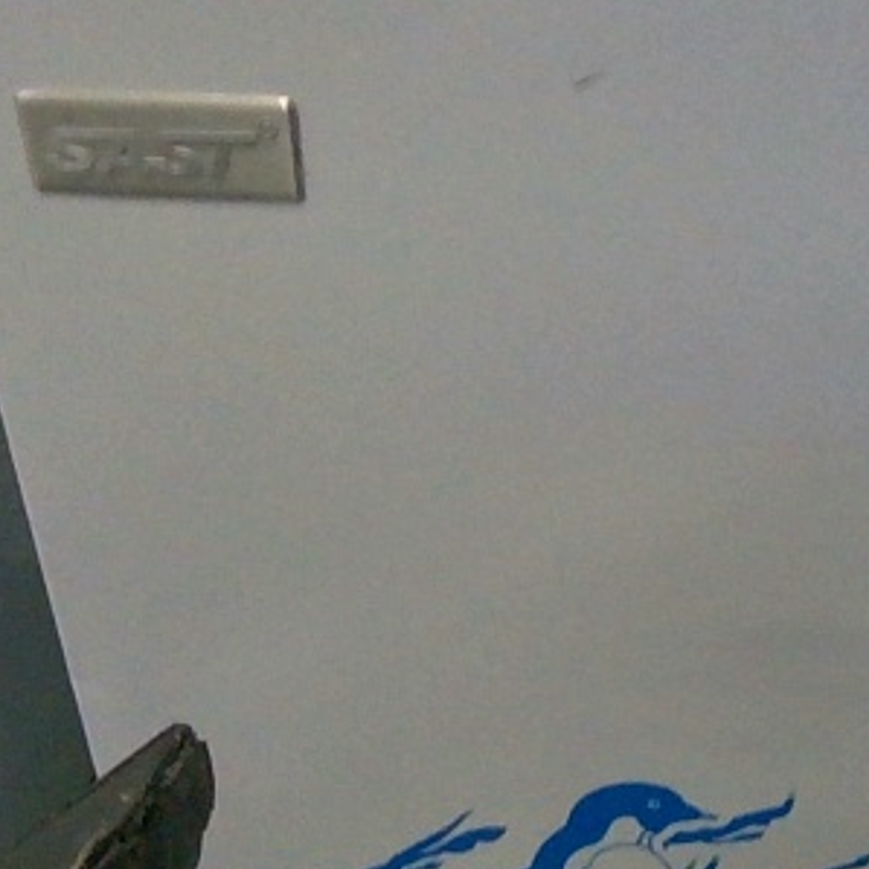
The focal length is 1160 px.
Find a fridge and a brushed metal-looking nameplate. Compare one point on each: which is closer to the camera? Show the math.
Fridge: pixel (658, 460), depth ≈ 31.2 cm
Brushed metal-looking nameplate: pixel (161, 143), depth ≈ 28.3 cm
Depths: 28.3 < 31.2
Answer: brushed metal-looking nameplate
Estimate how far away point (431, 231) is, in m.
0.286
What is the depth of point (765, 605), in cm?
33.1
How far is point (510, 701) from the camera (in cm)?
36.0
